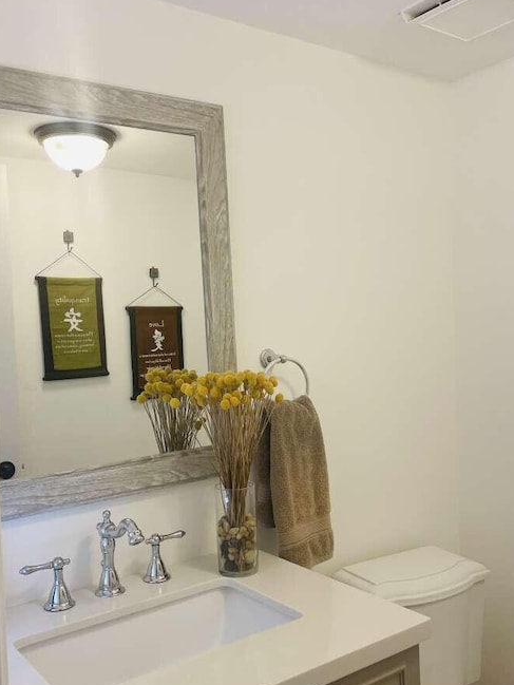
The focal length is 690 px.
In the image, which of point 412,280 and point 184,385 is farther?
point 412,280

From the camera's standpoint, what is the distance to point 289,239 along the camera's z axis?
1.93m

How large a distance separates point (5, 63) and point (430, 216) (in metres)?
1.38

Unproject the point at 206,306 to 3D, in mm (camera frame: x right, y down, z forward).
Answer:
(-128, -90, 1739)

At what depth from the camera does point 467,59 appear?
2.16 m

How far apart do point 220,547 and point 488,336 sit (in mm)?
1181

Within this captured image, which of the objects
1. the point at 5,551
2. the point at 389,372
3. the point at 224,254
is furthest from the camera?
the point at 389,372

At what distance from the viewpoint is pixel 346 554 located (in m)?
2.02

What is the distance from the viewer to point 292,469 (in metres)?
1.74

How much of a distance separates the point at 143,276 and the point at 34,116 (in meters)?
0.42

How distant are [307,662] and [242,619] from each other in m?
0.36

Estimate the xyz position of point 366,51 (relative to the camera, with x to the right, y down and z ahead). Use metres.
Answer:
(0.32, -0.85, 2.06)

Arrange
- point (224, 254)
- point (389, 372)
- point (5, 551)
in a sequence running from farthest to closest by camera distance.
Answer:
1. point (389, 372)
2. point (224, 254)
3. point (5, 551)

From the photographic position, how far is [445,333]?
2342 millimetres

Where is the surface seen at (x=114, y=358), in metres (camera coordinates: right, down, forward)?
(-0.34, 0.04, 1.61)

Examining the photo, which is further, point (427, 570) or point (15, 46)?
point (427, 570)

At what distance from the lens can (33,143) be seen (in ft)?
4.96

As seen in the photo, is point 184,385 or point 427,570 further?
point 427,570

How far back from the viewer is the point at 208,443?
5.69 feet

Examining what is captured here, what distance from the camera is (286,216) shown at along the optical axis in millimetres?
1924

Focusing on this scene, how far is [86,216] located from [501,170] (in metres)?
1.35

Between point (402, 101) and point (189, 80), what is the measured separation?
2.59 feet

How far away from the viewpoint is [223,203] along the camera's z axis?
1765 mm
